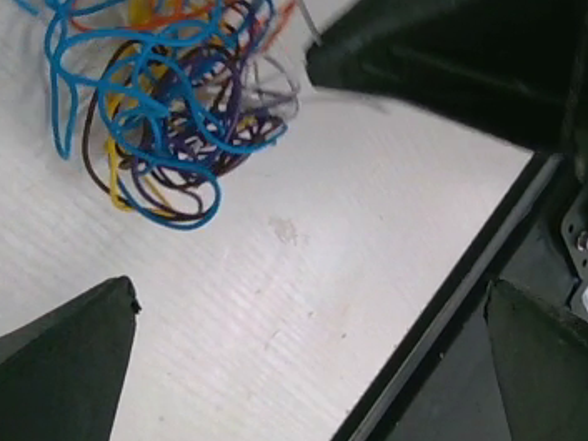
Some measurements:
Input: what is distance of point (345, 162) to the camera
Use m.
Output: 0.310
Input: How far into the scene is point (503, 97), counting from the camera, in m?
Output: 0.180
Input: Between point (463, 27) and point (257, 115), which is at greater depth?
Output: point (257, 115)
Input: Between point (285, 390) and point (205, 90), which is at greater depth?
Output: point (285, 390)
